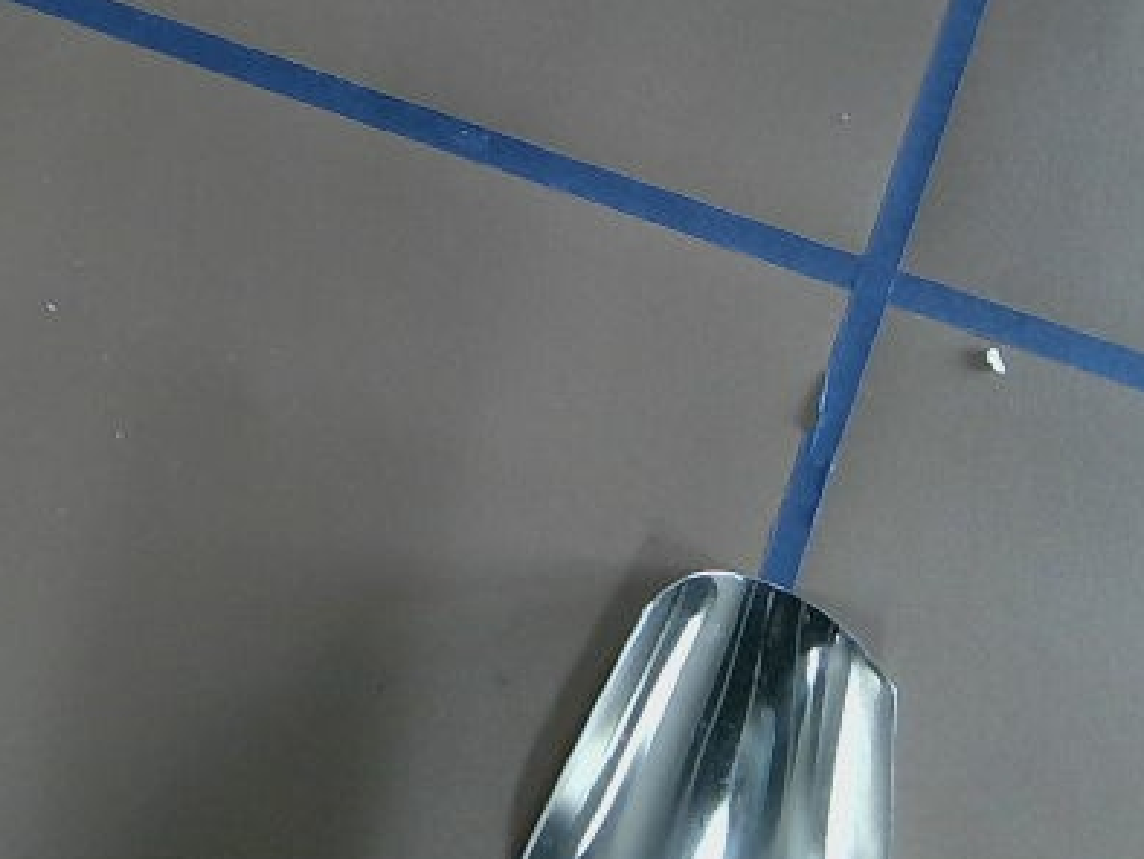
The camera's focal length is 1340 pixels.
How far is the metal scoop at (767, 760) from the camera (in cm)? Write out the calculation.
True span: about 8.6 cm
Edges: (570, 760), (889, 760)
Span in the image = 889 - 570 = 319 px
Distance from the camera = focal length * true span / span in the image = 1340 * 8.6 / 319 = 36.1 cm
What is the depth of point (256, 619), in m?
0.367
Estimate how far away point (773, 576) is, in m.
0.370
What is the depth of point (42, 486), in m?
0.370
